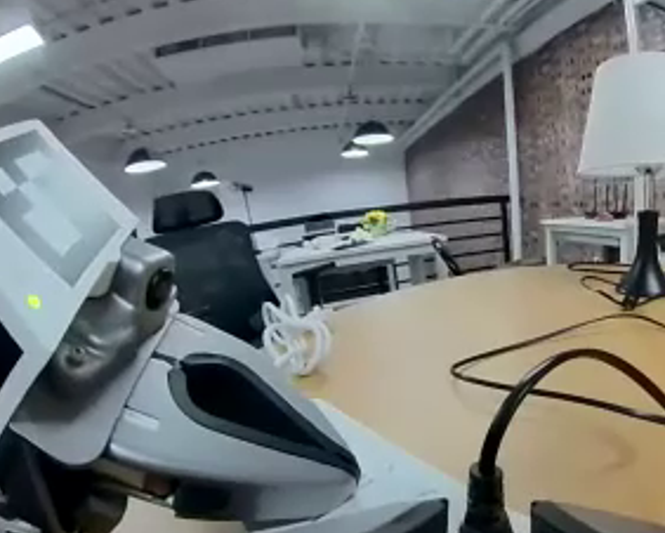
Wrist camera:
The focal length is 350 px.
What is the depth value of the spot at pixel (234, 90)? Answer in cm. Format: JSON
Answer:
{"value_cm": 411}
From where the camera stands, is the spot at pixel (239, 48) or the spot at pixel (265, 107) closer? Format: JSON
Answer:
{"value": "spot at pixel (239, 48)"}
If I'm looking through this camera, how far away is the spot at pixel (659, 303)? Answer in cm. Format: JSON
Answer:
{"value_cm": 33}
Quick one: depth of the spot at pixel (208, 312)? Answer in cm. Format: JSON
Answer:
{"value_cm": 163}
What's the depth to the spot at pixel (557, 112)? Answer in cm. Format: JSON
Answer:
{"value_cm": 228}
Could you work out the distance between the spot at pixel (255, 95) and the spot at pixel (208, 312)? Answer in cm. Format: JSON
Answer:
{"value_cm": 325}
